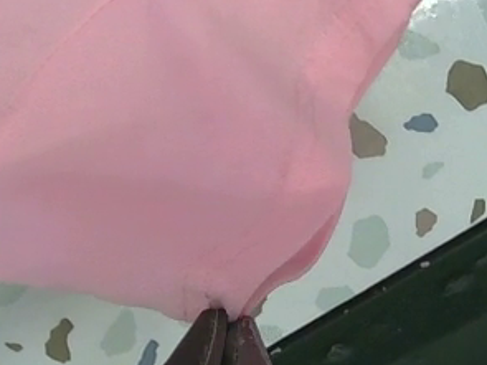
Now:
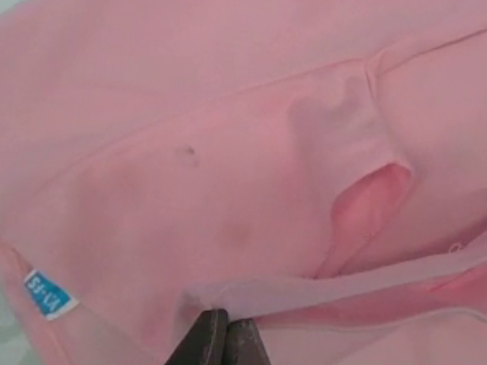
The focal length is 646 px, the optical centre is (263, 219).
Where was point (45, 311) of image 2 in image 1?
out of view
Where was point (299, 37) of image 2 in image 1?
out of view
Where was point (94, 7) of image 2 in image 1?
out of view
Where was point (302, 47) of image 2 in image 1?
out of view
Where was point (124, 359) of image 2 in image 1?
out of view
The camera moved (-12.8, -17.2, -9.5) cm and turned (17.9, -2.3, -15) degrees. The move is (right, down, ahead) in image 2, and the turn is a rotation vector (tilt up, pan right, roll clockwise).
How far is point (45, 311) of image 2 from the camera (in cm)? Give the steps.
In image 1: out of view, so can't triangulate
Depth by eye: about 29.3 cm
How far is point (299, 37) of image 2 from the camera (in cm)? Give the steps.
In image 1: out of view, so can't triangulate
Depth by eye: about 28.7 cm
